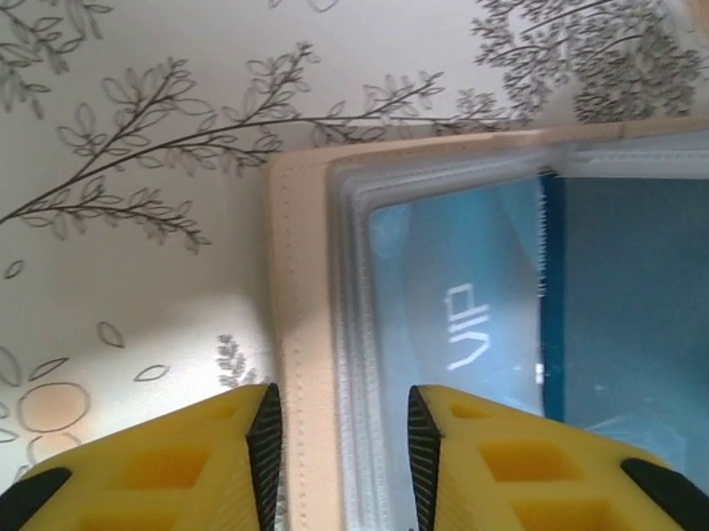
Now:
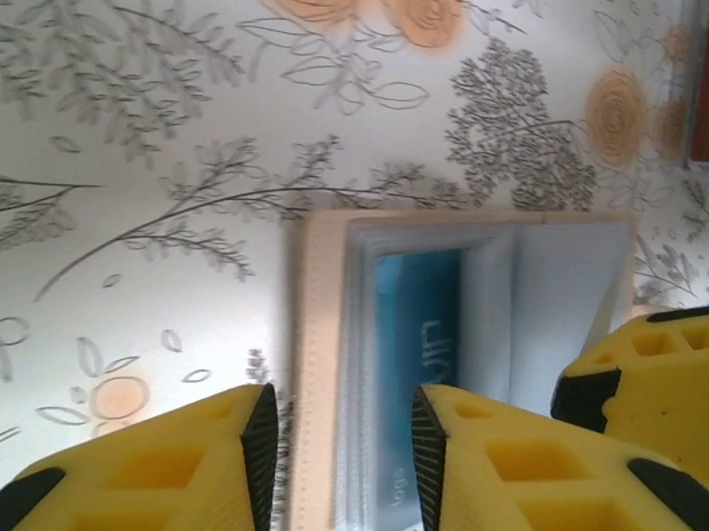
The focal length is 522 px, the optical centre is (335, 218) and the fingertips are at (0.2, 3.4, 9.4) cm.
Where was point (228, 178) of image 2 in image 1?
[156, 118]
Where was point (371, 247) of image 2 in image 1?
[363, 197]
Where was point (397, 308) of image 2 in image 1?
[407, 274]
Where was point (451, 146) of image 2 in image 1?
[483, 41]
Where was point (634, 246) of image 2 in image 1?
out of view
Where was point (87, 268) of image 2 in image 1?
out of view
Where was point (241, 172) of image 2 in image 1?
[173, 109]
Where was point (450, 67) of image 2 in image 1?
out of view
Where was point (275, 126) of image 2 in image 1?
[215, 38]
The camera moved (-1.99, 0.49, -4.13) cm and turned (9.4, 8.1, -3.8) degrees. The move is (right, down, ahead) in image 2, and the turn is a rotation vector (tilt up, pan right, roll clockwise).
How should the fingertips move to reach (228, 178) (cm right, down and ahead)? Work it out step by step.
In image 1: (156, 118)
Lens distortion: small
With the camera's turn undone = (156, 118) rotated by (-9.4, -8.1, 3.8) degrees = (78, 187)
Disparity in x = 78 - 228 = -150 px
Pixels from centre = 78 - 335 = -257 px
Depth = (focal length * move right - pixels from centre * move ahead) / disparity = (522 * (-1.99) - (-257) * (-4.13)) / (-150) = (-1038.78 - 1061.41) / (-150) = -2100.19 / (-150) = 14.0 cm
Right of the camera = (x - centre x) * depth / focal length = (228 - 335) * 14.0 / 522 = -2.9 cm
Down from the camera = (y - centre y) * depth / focal length = (178 - 218) * 14.0 / 522 = -1.1 cm
From the fingertips = (right, down, depth) - fingertips = (-2.9, -1.1, 14.0) - (0.2, 3.4, 9.4) = (-3.1, -4.5, 4.6) cm
Would the fingertips close on that exact spot? no
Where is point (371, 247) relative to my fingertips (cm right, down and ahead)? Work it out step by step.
In image 1: (363, 197)
Lens distortion: small
With the camera's turn undone = (363, 197) rotated by (-9.4, -8.1, 3.8) degrees = (287, 283)
Disparity in x = 287 - 371 = -84 px
Pixels from centre = 287 - 335 = -48 px
Depth = (focal length * move right - pixels from centre * move ahead) / disparity = (522 * (-1.99) - (-48) * (-4.13)) / (-84) = (-1038.78 - 198.24) / (-84) = -1237.02 / (-84) = 14.7 cm
Right of the camera = (x - centre x) * depth / focal length = (371 - 335) * 14.7 / 522 = 1.0 cm
Down from the camera = (y - centre y) * depth / focal length = (247 - 218) * 14.7 / 522 = 0.8 cm
From the fingertips = (right, down, depth) - fingertips = (1.0, 0.8, 14.7) - (0.2, 3.4, 9.4) = (0.8, -2.6, 5.3) cm
Would the fingertips close on that exact spot? no
